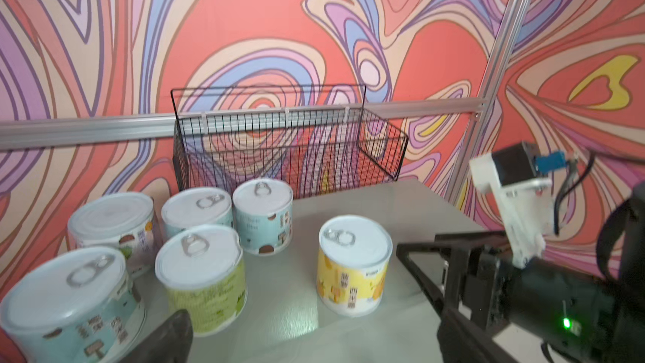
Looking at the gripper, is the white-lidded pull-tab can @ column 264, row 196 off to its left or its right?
Left

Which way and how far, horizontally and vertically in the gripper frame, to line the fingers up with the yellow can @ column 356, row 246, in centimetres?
Right: 4.4 centimetres, down: 8.3 centimetres

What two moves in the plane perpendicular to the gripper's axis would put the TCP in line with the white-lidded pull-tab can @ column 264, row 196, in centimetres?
Left: 6.3 centimetres, down: 7.5 centimetres

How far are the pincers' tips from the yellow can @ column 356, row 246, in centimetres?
Approx. 16.8 centimetres

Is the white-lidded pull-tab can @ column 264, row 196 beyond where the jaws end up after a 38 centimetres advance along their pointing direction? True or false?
False

